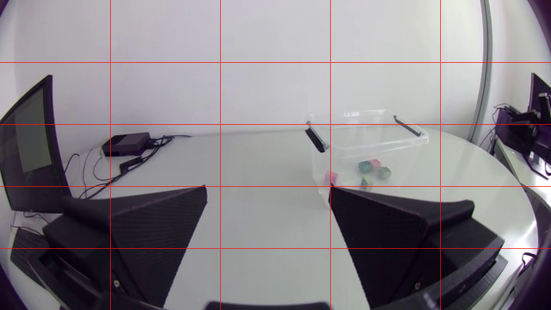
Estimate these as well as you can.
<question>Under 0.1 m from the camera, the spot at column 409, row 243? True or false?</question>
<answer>true</answer>
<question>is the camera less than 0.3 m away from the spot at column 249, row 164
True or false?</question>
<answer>false</answer>
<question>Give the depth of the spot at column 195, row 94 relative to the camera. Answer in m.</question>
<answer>0.737</answer>
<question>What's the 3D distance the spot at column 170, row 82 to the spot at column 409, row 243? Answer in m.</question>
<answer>0.845</answer>
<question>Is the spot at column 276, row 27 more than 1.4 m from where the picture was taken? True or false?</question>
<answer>false</answer>
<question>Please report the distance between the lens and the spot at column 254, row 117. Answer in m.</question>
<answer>0.792</answer>
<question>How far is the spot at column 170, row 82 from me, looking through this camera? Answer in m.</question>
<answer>0.707</answer>
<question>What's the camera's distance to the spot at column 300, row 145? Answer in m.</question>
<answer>0.699</answer>
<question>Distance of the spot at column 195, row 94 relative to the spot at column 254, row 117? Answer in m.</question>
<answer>0.260</answer>
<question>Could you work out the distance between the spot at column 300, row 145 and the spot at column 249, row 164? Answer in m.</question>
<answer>0.205</answer>
